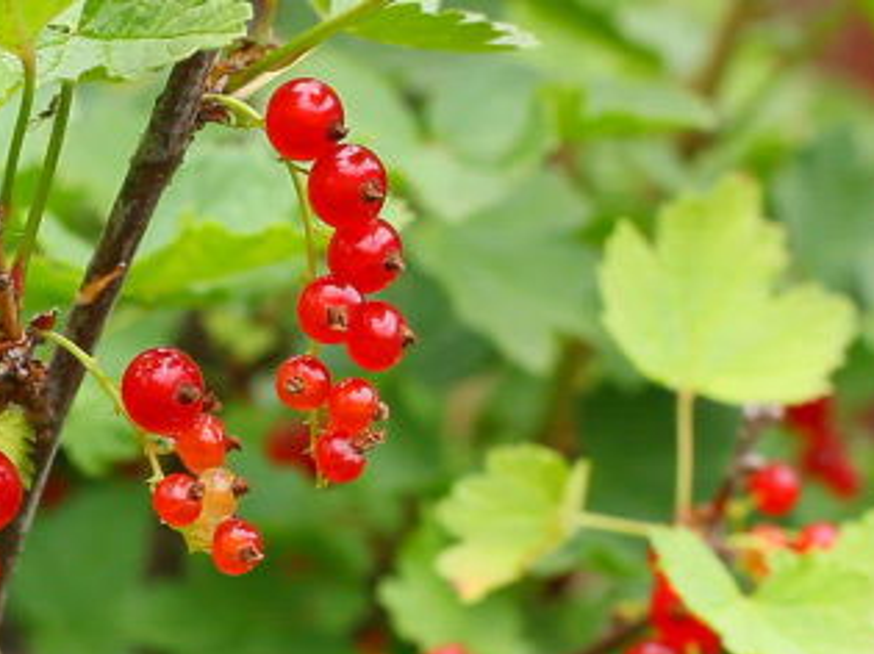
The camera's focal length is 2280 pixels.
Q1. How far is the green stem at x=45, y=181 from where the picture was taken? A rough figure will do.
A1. approx. 26 cm

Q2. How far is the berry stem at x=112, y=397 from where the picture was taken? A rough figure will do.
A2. approx. 26 cm

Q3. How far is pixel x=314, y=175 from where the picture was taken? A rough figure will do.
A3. approx. 27 cm

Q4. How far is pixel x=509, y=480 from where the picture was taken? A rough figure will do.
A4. approx. 38 cm

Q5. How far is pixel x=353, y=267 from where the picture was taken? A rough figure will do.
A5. approx. 27 cm

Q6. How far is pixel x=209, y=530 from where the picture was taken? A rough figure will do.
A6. approx. 27 cm

